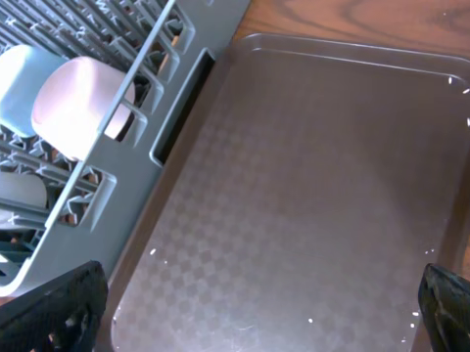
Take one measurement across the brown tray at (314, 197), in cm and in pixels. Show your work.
Actual span ≈ 30.9 cm
Edge pixels: (156, 187), (469, 226)
Apparent span = sqrt((469 - 156)^2 + (226 - 187)^2) = 315 px
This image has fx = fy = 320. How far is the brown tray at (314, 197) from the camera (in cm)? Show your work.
Depth = focal length * actual span / apparent span = 320 * 30.9 / 315 = 31.4 cm
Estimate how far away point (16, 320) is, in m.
0.062
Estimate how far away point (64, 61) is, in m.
0.411
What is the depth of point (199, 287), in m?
0.318
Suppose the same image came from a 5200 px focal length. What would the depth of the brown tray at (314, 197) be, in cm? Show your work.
Depth = focal length * actual span / apparent span = 5200 * 30.9 / 315 = 510.1 cm
